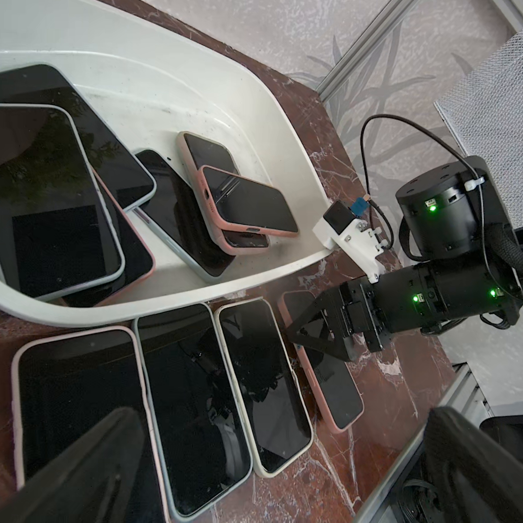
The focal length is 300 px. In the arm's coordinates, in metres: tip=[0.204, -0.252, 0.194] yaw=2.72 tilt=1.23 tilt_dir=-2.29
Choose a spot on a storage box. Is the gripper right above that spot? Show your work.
Storage box: pixel (180, 102)
Where the gripper would land: (117, 463)
Gap right in the picture ≈ -0.042 m, ignoring height (the point only appears right of the landing spot because of the viewpoint)
Gap up in the picture ≈ 0.376 m
Picture right, in the arm's axes = (cos(yaw), sin(yaw)) = (cos(2.72), sin(2.72)) = (-0.912, 0.409)
Picture up, in the arm's axes = (-sin(yaw), cos(yaw)) = (-0.409, -0.912)
Move = gap right × picture right + gap up × picture up = -0.042 × (-0.912, 0.409) + 0.376 × (-0.409, -0.912) = (-0.115, -0.360) m
Target = tip + move = (0.204, -0.252) + (-0.115, -0.360) = (0.089, -0.612) m
Length of the move = √((-0.115)² + (-0.360)²) = 0.378 m
Lined up (within 0.02 m)? 0.378 ≥ 0.02, so no
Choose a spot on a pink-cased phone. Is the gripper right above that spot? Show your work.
Pink-cased phone: pixel (249, 199)
Where the gripper would land: (117, 463)
Gap right in the picture ≈ 0.062 m
Gap up in the picture ≈ 0.249 m
Picture right, in the arm's axes = (cos(yaw), sin(yaw)) = (cos(2.72), sin(2.72)) = (-0.912, 0.409)
Picture up, in the arm's axes = (-sin(yaw), cos(yaw)) = (-0.409, -0.912)
Move = gap right × picture right + gap up × picture up = 0.062 × (-0.912, 0.409) + 0.249 × (-0.409, -0.912) = (-0.158, -0.202) m
Target = tip + move = (0.204, -0.252) + (-0.158, -0.202) = (0.046, -0.454) m
Length of the move = √((-0.158)² + (-0.202)²) = 0.256 m
Lined up (within 0.02 m)? 0.256 ≥ 0.02, so no
